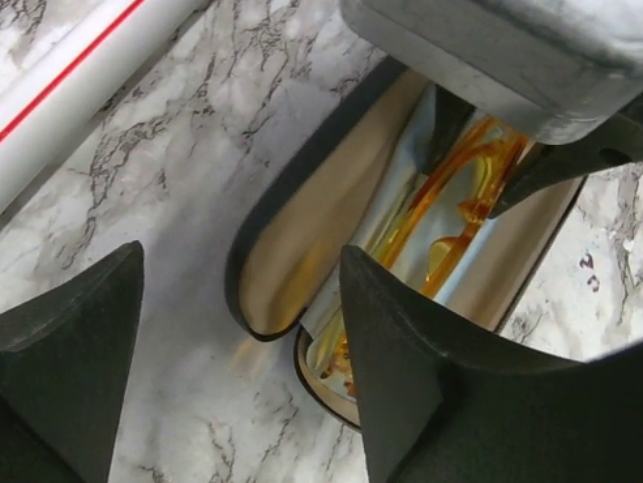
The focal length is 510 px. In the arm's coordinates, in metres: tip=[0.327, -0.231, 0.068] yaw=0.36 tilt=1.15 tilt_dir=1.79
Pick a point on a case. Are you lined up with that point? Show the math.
Case: at (281, 272)
Going straight down, the gripper lands at: (204, 274)
Gap right in the picture ≈ 0.022 m
Gap up in the picture ≈ -0.001 m
Picture right, in the arm's axes = (cos(yaw), sin(yaw)) = (cos(0.36), sin(0.36)) = (0.936, 0.352)
Picture up, in the arm's axes = (-sin(yaw), cos(yaw)) = (-0.352, 0.936)
Move = gap right × picture right + gap up × picture up = 0.022 × (0.936, 0.352) + (-0.001) × (-0.352, 0.936) = (0.021, 0.007) m
Target = tip + move = (0.327, -0.231) + (0.021, 0.007) = (0.348, -0.224) m
Distance to move = √(0.021² + 0.007²) = 0.022 m
Lined up (within 0.02 m)? 0.022 ≥ 0.02, so no
